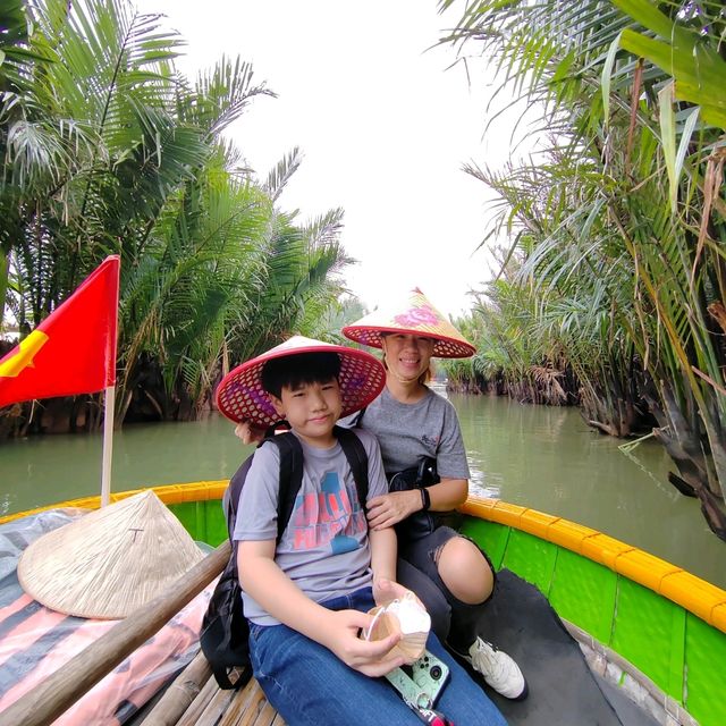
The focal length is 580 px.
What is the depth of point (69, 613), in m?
1.164
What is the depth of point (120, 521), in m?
1.269
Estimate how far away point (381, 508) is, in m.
1.145
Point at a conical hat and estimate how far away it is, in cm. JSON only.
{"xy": [109, 558], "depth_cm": 122.5}
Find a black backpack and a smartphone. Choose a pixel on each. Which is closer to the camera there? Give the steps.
Black backpack: pixel (227, 590), depth ≈ 107.7 cm
Smartphone: pixel (421, 681), depth ≈ 93.3 cm
Comparison: 93.3 < 107.7
Answer: smartphone
